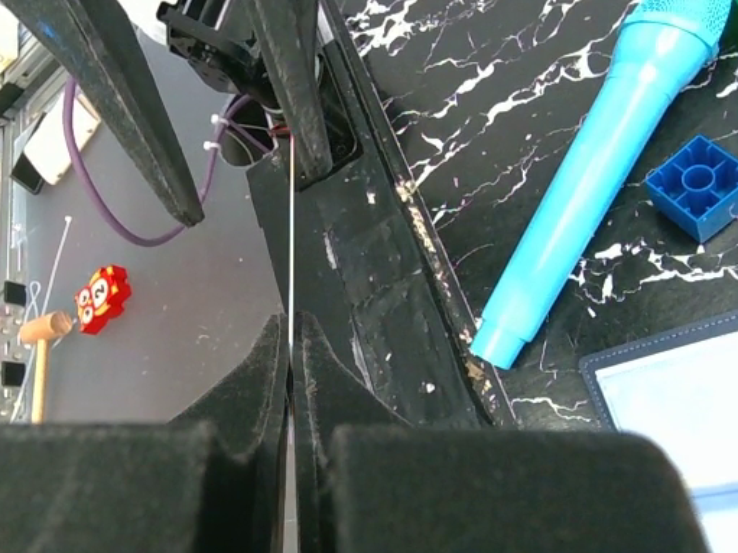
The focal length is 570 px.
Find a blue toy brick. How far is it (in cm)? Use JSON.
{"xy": [704, 188], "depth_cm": 27.5}
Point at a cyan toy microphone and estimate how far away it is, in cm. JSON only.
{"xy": [667, 36], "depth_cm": 28.9}
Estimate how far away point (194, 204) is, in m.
0.130
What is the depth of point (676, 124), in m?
0.317
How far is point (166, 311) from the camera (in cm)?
54.3
